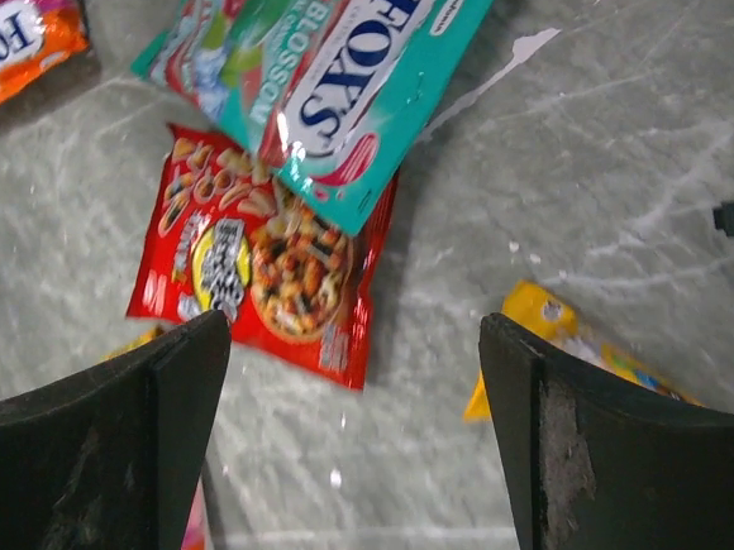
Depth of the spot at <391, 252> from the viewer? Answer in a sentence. The camera is separated from the spot at <391, 252> by 245 mm.
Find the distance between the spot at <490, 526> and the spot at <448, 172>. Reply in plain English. Straight-line distance, the spot at <490, 526> to the spot at <448, 172>: 164 mm.
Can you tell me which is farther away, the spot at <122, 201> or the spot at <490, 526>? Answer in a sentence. Looking at the spot at <122, 201> and the spot at <490, 526>, the one further back is the spot at <122, 201>.
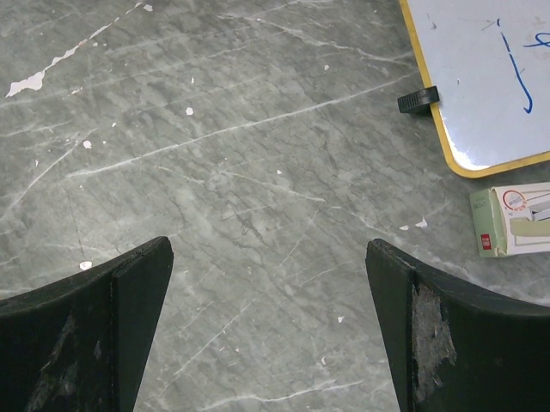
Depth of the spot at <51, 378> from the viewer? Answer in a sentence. The camera is separated from the spot at <51, 378> by 69 mm.
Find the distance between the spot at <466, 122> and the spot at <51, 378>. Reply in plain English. Straight-line distance, the spot at <466, 122> to the spot at <51, 378>: 295 mm.
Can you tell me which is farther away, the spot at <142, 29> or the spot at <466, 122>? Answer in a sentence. Looking at the spot at <142, 29> and the spot at <466, 122>, the one further back is the spot at <142, 29>.
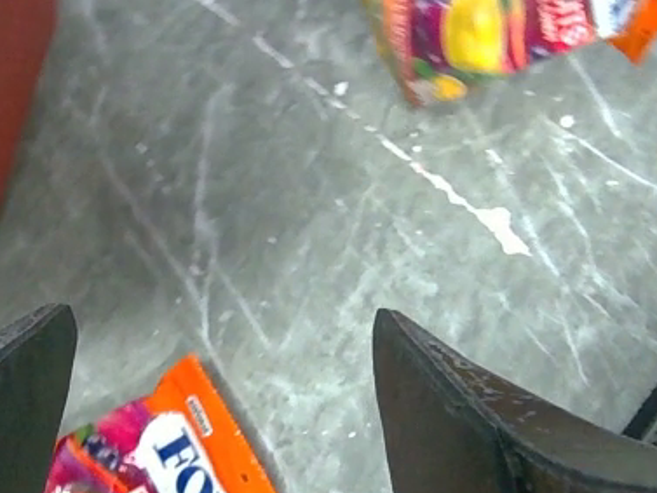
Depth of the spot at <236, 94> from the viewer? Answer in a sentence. The camera is separated from the spot at <236, 94> by 422 mm.
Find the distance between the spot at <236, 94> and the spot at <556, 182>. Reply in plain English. Straight-line distance, the spot at <236, 94> to the spot at <556, 182>: 204 mm.
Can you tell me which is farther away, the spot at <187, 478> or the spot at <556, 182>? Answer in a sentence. Looking at the spot at <187, 478> and the spot at <556, 182>, the one further back is the spot at <556, 182>.
